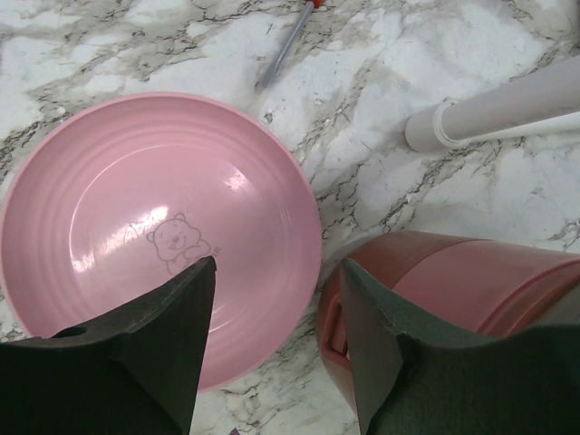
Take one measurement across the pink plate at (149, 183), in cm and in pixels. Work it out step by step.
True span ≈ 19.8 cm
Edges: (13, 182), (315, 280)
Span in pixels = √((315 − 13)² + (280 − 182)²) = 318 px
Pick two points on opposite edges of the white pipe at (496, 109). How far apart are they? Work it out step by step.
True span ≈ 2.4 cm
Edges: (491, 91), (503, 130)
Span in pixels = √((503 − 491)² + (130 − 91)²) = 41 px
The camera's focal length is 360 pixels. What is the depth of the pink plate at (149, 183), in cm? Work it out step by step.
Distance = focal length × true span ÷ span in pixels = 360 × 19.8 ÷ 318 = 22.4 cm
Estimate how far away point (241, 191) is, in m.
0.261
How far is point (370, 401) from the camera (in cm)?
9.4
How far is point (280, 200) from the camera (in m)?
0.264
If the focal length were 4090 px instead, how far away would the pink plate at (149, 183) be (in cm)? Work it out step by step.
Distance = focal length × true span ÷ span in pixels = 4090 × 19.8 ÷ 318 = 254.7 cm
